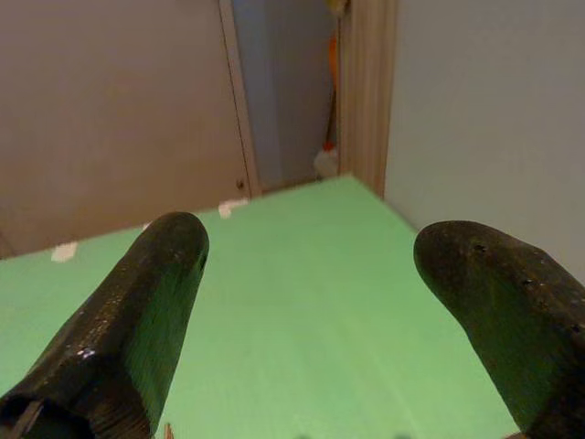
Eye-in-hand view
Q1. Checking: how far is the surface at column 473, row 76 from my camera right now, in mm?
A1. The distance from the camera to the surface at column 473, row 76 is 342 millimetres.

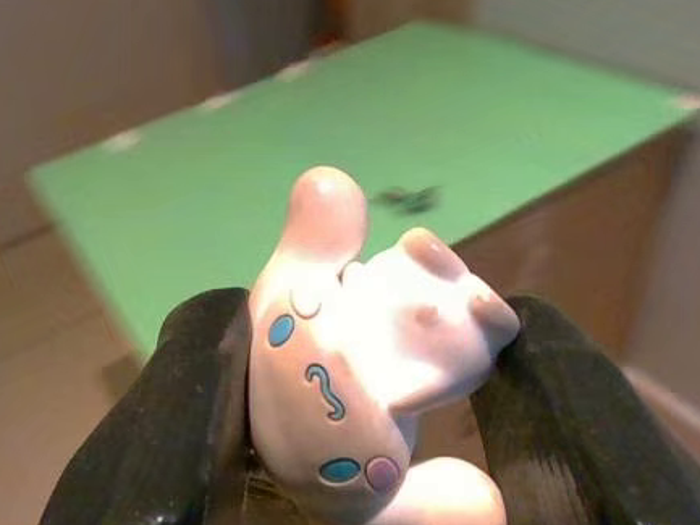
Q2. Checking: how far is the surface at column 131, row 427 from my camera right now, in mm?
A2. The distance from the camera to the surface at column 131, row 427 is 63 millimetres.

